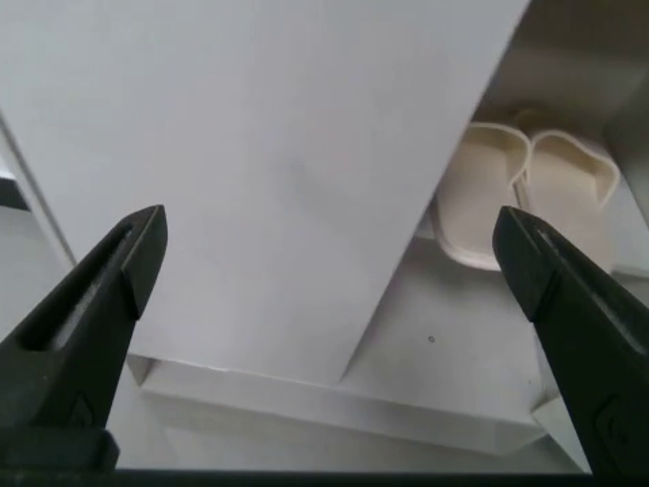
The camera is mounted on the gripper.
How far away does the cream slippers at [527, 190] sit from the point where this was shot?
A. 91 cm B. 60 cm C. 137 cm D. 40 cm
D

The surface at [548, 279] vs the surface at [80, 398]: is the first one nearer the camera?
A. Yes B. No
B

Check: the surface at [108, 348] nearer than 5.9 cm to camera?
A. No B. Yes
A

Can you tell if the surface at [406, 459] is more than 40 cm away from the camera?
A. Yes B. No
A

